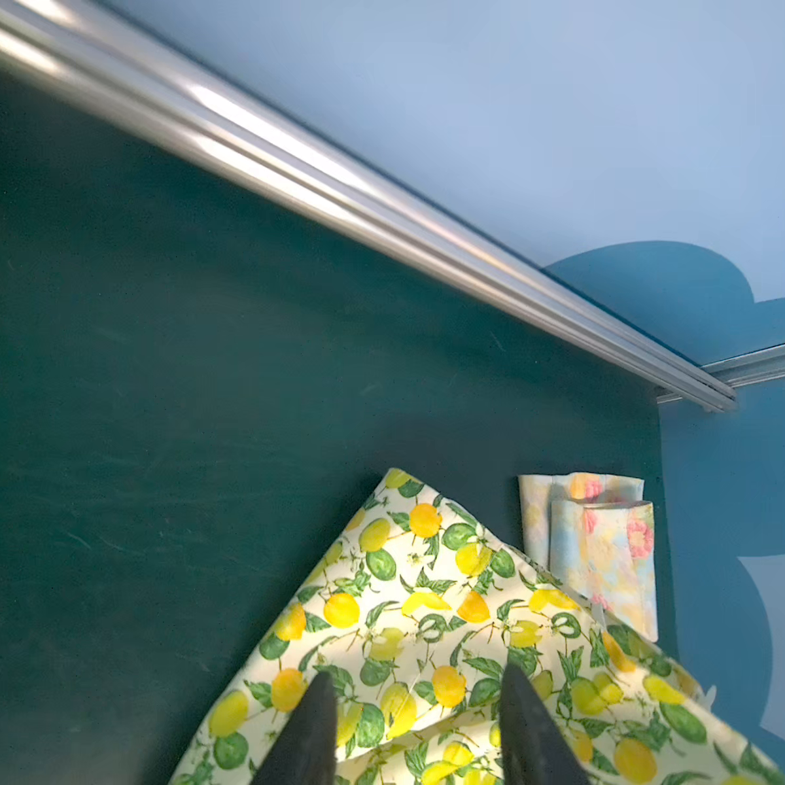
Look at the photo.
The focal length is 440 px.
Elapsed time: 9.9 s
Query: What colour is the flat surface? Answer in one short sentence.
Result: The flat surface is dark green.
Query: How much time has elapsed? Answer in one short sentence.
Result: The elapsed time is 9.9 s.
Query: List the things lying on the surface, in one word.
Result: Cloths
Query: does the tool need to go right to center on the rail at (274, 171)
Return a boolean.
Result: false
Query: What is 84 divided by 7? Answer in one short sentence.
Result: 84 divided by 7 is 12.
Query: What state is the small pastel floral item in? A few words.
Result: Folded up
